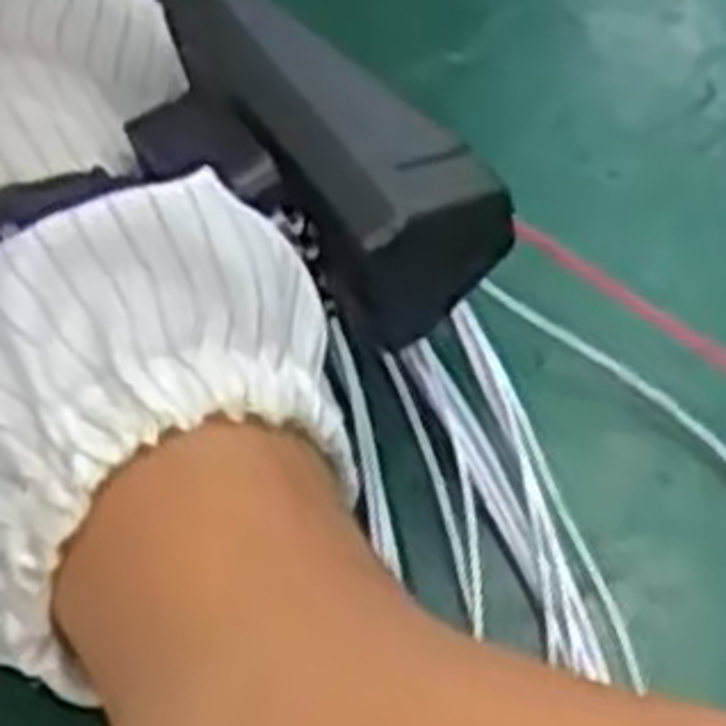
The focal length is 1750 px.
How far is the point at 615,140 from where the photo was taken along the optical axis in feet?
1.277

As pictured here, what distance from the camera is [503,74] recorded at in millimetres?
400

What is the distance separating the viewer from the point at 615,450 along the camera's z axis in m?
0.350

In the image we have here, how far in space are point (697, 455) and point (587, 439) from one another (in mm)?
22

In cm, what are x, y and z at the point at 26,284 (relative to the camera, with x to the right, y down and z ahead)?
(-4.9, -1.2, 26.1)

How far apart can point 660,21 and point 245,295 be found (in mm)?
179

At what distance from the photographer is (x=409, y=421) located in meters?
0.339

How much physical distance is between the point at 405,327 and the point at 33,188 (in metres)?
0.065

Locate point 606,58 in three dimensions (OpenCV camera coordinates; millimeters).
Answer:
(56, -71, 402)

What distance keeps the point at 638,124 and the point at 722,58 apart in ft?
0.090

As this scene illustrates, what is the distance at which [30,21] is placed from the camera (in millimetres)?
314

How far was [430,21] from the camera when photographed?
1.340ft

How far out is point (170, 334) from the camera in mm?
266

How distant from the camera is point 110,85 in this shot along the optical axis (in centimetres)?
32.5

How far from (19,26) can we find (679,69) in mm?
157

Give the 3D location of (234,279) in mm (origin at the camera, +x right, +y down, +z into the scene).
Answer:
(-19, -13, 265)

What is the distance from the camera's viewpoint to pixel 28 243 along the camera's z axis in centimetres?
26.1
